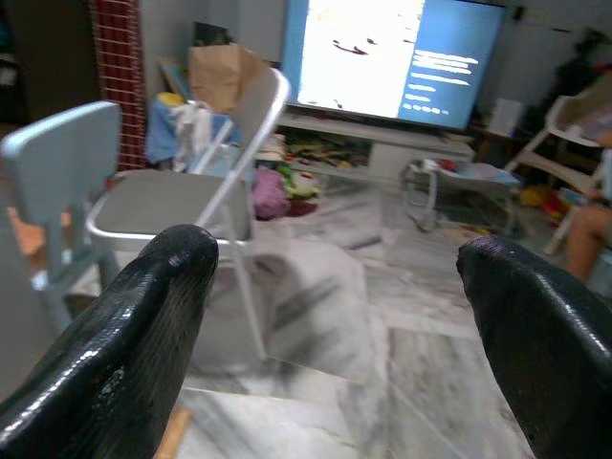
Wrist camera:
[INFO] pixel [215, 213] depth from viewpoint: 81 cm
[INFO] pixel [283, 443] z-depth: 88 cm
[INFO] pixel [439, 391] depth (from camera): 105 cm
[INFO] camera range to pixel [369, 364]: 110 cm
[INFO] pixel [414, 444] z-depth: 92 cm
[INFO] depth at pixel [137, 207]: 92 cm
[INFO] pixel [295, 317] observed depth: 123 cm
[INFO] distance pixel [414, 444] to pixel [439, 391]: 18 cm
